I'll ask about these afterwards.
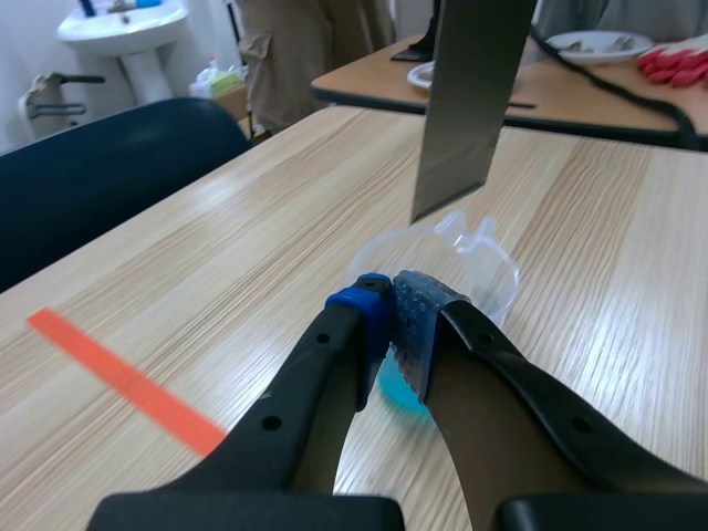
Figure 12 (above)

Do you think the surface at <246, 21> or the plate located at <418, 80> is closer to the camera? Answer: plate located at <418, 80>
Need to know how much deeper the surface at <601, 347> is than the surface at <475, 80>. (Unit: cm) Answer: 16.1
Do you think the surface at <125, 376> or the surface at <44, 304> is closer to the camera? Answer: surface at <125, 376>
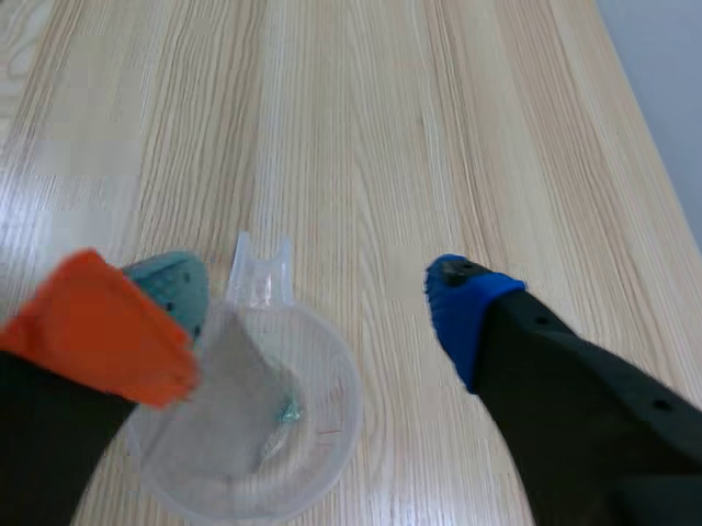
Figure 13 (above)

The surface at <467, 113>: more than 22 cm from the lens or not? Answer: Yes
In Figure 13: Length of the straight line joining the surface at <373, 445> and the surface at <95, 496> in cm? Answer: 15.5
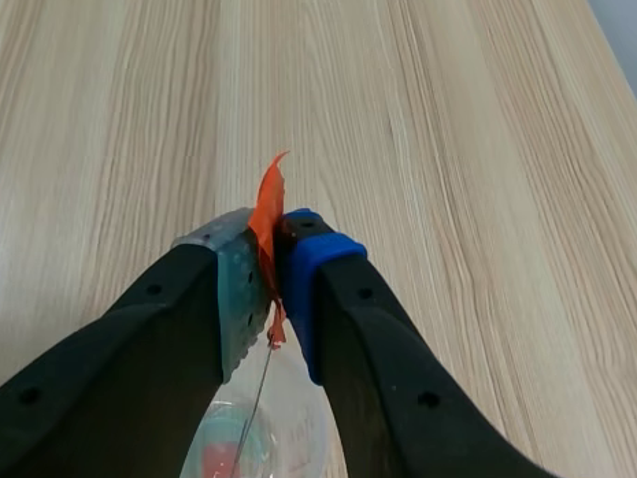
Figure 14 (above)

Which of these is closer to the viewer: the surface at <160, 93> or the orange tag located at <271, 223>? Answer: orange tag located at <271, 223>
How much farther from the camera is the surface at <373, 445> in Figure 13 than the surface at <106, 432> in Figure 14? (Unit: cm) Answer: 19.7
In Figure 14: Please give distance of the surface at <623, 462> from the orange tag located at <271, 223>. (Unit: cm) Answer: 34.1
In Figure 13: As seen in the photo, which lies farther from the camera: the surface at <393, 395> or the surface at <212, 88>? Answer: surface at <212, 88>
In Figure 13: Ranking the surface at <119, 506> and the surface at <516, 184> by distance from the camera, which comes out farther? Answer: surface at <516, 184>
